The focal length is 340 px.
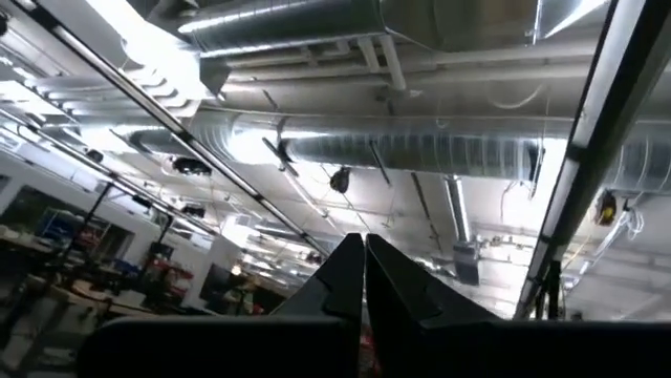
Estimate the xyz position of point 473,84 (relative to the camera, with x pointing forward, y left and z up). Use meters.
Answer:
(2.099, -0.841, 0.666)

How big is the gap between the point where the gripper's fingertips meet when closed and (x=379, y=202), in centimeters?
372.6

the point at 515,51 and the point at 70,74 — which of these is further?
the point at 70,74

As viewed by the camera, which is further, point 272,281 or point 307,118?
point 272,281

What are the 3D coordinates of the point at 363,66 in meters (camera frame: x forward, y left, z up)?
(2.330, -0.175, 0.860)

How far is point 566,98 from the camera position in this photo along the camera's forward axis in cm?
188.7

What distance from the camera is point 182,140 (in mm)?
3285

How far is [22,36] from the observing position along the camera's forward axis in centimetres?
292.3

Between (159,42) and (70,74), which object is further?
(70,74)

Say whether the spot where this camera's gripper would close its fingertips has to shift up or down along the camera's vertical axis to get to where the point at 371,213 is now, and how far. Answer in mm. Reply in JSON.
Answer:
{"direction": "down", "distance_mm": 237}

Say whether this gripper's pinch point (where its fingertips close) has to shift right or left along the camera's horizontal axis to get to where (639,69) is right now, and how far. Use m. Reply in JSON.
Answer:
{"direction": "right", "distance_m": 0.759}

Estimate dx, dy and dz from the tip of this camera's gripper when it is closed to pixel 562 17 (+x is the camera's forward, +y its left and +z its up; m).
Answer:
(1.126, -0.817, 0.661)

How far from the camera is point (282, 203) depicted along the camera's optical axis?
178.49 inches

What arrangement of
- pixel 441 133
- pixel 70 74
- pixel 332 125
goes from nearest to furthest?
1. pixel 441 133
2. pixel 332 125
3. pixel 70 74

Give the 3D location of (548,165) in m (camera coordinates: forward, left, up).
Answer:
(2.005, -1.255, 0.158)

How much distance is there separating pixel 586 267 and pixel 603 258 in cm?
18.6

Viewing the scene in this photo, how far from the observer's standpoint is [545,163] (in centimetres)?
200.7

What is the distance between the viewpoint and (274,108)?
9.964 ft

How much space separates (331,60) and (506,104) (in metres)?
1.215

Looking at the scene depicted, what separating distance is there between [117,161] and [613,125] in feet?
16.699

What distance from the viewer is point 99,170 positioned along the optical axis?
435.1 cm

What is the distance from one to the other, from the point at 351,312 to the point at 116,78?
3086 millimetres

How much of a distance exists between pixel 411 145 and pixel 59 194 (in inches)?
165.30

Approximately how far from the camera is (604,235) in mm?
2772

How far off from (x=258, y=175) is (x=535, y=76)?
3106 millimetres

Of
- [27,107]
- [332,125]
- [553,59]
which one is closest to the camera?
[553,59]

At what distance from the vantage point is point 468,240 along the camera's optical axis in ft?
12.053
